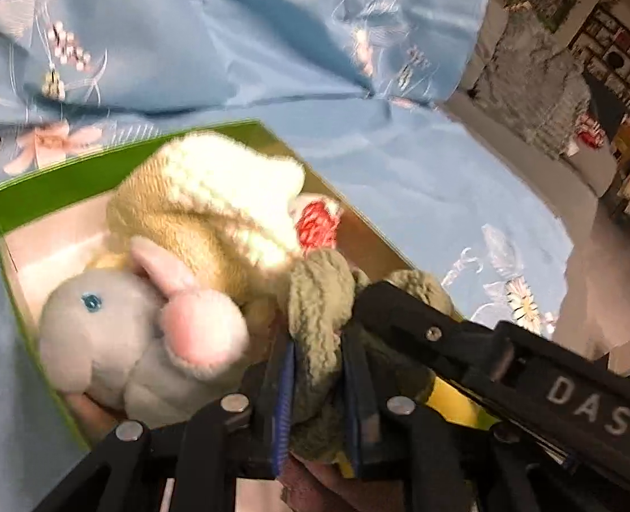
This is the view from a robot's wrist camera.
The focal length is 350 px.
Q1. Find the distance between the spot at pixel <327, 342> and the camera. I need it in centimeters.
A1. 10.3 cm.

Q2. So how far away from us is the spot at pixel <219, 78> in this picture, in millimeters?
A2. 342 mm.

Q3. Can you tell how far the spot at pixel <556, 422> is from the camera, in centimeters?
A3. 4.8 cm.

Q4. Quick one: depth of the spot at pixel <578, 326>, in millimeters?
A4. 438 mm.

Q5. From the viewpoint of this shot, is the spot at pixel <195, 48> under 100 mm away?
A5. No.

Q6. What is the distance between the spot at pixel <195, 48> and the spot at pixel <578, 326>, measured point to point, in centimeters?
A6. 65.9 cm.

